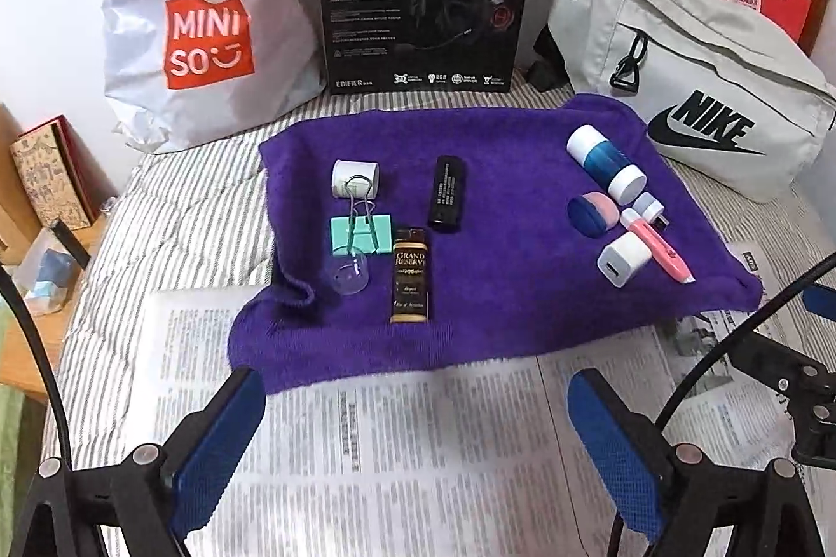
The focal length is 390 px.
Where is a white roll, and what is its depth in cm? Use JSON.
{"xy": [346, 176], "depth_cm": 28.1}
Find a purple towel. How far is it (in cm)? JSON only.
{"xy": [516, 284], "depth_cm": 25.7}
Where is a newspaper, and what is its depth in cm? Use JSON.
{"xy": [399, 509], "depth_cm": 17.6}
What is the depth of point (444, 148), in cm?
33.4
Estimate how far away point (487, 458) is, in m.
0.19
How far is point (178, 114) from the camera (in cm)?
30.8
